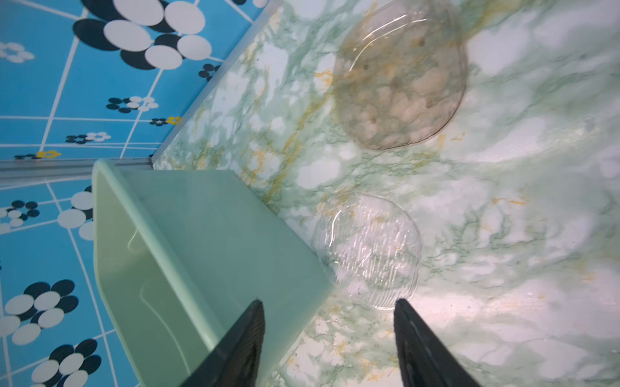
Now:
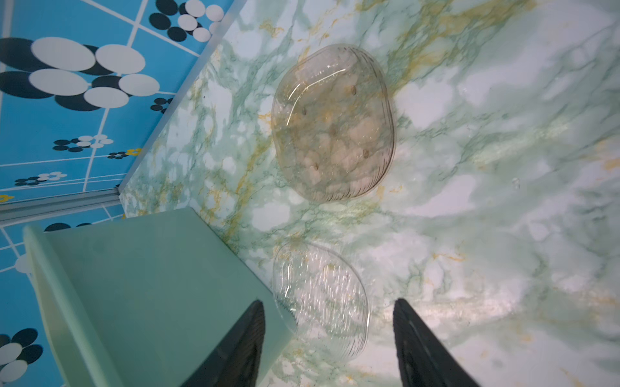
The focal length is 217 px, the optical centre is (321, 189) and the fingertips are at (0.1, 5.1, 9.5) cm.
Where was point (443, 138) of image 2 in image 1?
[514, 83]
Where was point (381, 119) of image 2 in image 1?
[449, 68]
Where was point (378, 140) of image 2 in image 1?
[444, 89]
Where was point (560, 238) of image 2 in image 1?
out of view
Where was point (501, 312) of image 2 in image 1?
[564, 253]
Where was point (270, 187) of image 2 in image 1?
[320, 144]
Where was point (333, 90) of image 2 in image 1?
[399, 43]
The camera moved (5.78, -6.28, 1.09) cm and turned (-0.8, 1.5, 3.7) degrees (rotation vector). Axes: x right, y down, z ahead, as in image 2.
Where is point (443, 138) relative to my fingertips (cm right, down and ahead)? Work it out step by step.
Match in image 1: (514, 83)
Lens distortion: small
With the camera's turn undone = (514, 83) rotated by (0.8, -1.5, -3.7) degrees = (498, 70)
Disparity in y = 70 − 138 = -68 px
Pixels from centre = 70 − 189 = -119 px
Depth = (focal length × move down − pixels from centre × move ahead) / disparity = (217 × (-6.28) − (-119) × 1.09) / (-68) = (-1362.76 − (-129.71)) / (-68) = -1233.05 / (-68) = 18.1 cm
Right of the camera ≈ 10.2 cm
Down from the camera ≈ -3.9 cm
Offset = (right, down, depth) − fingertips = (10.2, -3.9, 18.1) − (0.1, 5.1, 9.5) = (10.1, -9.0, 8.6) cm
If I closed now, would that point be between the fingertips? no
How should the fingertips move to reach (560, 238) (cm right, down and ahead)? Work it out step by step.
Match in image 1: out of view, so can't triangulate
Depth by eye ≈ 16.2 cm
Right of the camera ≈ 17.9 cm
Down from the camera ≈ 3.5 cm
Offset = (right, down, depth) − fingertips = (17.9, 3.5, 16.2) − (0.1, 5.1, 9.5) = (17.8, -1.6, 6.7) cm
If I closed now, would that point be between the fingertips? no
